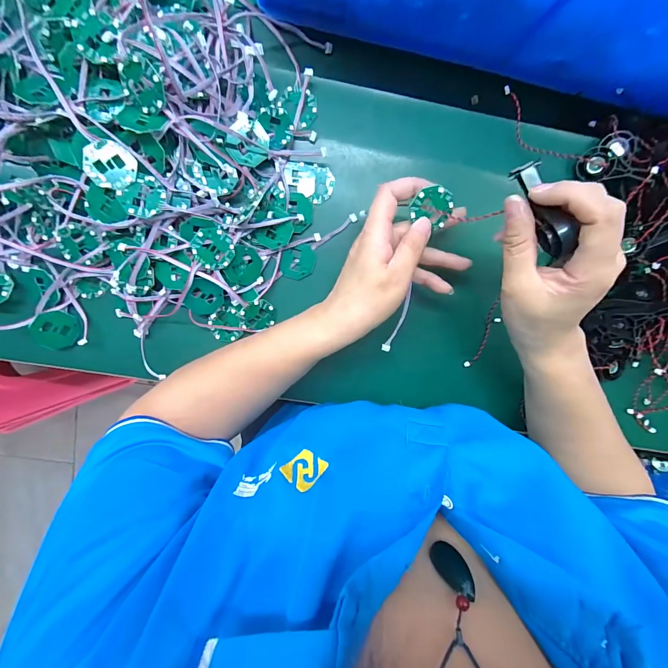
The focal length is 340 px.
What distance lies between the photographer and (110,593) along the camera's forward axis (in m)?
0.158

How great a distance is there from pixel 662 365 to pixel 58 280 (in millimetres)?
578

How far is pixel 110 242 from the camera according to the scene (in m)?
0.297

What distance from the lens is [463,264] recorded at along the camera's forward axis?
0.967 feet

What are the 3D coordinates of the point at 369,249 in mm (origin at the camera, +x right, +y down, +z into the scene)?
(26, -61, 244)

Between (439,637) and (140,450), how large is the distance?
0.216 m

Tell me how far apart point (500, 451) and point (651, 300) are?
235mm

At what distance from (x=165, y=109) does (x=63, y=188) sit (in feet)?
0.380

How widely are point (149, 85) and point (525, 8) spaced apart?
275 millimetres

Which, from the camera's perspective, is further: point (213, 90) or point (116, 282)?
point (116, 282)

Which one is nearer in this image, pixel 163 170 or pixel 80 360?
pixel 163 170

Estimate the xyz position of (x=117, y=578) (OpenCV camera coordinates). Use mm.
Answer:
(-104, 118, 164)

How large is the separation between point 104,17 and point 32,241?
186 mm

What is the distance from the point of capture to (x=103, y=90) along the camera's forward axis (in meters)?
0.261

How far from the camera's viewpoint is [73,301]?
314 millimetres

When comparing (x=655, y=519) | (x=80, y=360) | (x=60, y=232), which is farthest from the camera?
(x=80, y=360)

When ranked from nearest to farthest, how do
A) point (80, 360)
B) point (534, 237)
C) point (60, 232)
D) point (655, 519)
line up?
point (534, 237), point (655, 519), point (60, 232), point (80, 360)

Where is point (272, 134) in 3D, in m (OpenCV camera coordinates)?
(-0.053, -0.172, 0.292)

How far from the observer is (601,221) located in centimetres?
18.3

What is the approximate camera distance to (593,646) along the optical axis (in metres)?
0.134

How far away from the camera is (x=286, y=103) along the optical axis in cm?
29.6

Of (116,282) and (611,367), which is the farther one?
(611,367)

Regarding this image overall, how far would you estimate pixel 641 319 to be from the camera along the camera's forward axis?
324mm
